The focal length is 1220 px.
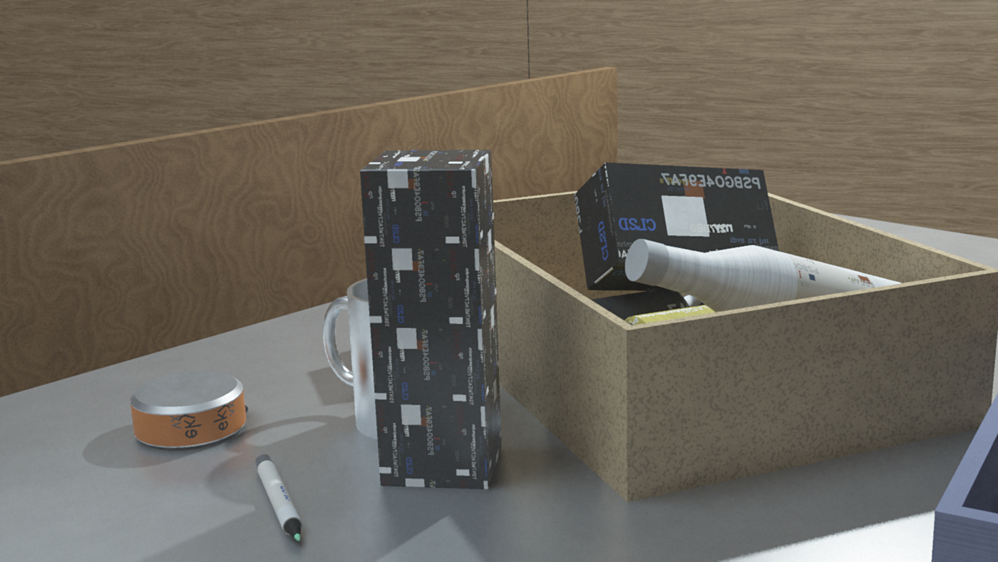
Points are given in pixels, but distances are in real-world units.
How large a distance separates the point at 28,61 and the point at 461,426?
409.0cm

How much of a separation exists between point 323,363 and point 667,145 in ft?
8.498

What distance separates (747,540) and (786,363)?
0.439ft

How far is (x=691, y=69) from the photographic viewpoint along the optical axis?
11.365ft

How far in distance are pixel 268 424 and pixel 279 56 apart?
10.528 ft

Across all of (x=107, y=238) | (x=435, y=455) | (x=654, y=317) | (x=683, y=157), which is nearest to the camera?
(x=435, y=455)

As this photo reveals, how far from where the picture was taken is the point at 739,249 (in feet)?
2.876

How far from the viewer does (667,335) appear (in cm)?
78.7

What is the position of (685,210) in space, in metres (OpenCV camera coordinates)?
(0.155, -0.058, 1.012)

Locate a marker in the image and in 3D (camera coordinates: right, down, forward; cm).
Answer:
[279, 496], at (-14.5, 14.2, 80.6)

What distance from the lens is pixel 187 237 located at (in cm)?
133.1

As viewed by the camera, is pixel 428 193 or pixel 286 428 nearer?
pixel 428 193

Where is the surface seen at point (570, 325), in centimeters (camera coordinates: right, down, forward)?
(5.1, 3.1, 86.1)

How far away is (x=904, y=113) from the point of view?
10.710 feet

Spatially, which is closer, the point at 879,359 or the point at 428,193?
the point at 428,193

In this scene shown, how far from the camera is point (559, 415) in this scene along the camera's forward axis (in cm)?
90.3

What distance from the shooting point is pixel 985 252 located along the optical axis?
1.369m

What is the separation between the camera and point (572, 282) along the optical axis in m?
1.200
